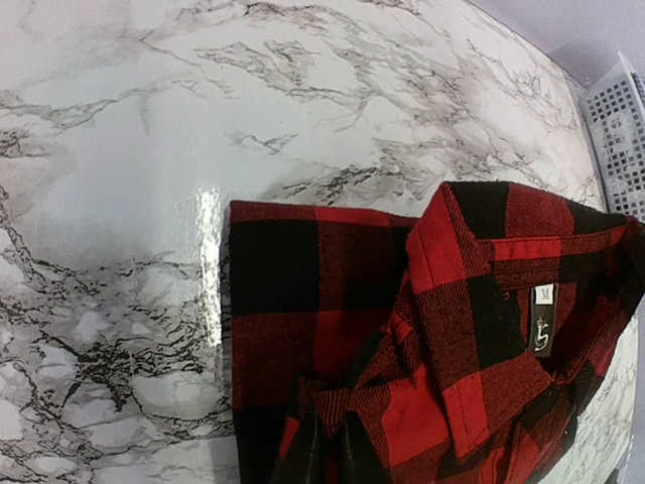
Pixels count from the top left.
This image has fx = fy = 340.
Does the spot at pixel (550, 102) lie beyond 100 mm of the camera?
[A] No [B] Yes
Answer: [B]
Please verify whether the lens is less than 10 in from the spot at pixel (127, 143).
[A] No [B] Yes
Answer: [B]
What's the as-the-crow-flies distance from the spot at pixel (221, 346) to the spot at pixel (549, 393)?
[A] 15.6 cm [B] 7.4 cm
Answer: [A]
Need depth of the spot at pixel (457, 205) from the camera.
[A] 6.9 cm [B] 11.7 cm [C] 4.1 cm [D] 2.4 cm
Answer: [B]
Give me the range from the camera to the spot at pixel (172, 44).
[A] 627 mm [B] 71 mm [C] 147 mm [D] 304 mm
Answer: [C]
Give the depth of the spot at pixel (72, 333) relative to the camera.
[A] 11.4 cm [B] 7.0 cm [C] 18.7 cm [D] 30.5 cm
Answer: [A]
